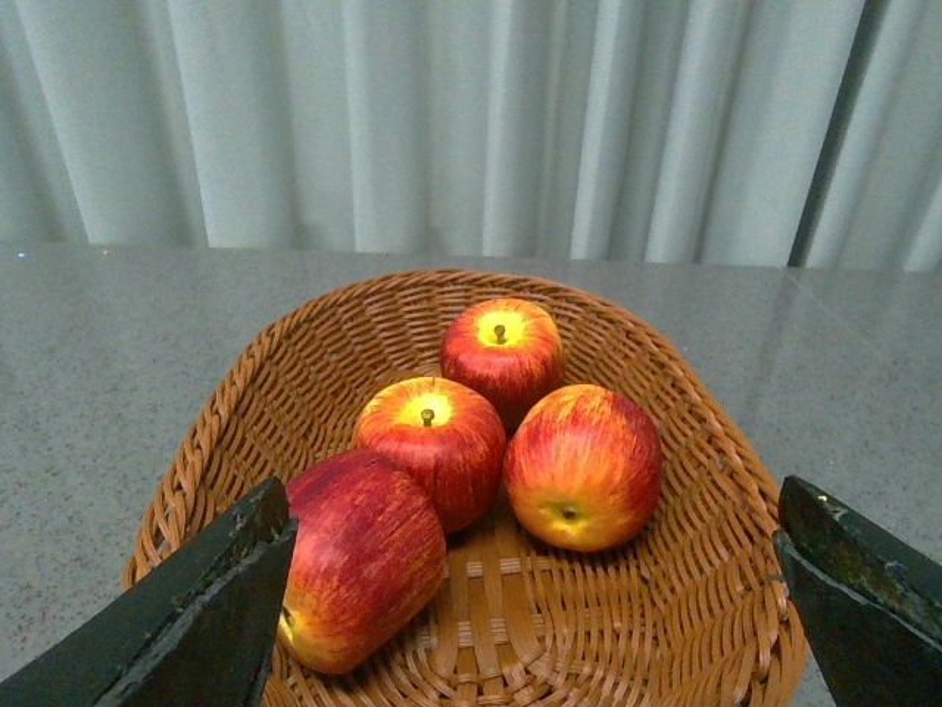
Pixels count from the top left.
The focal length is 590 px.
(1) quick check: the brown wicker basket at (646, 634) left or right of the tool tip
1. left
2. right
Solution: 2
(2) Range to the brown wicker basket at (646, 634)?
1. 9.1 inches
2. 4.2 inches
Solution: 1
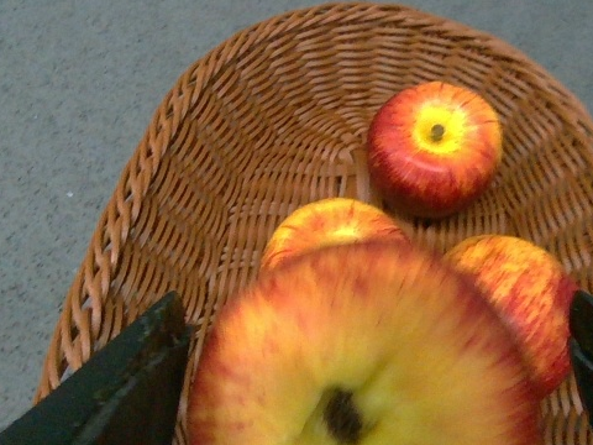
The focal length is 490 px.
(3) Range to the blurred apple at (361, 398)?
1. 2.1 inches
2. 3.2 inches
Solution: 2
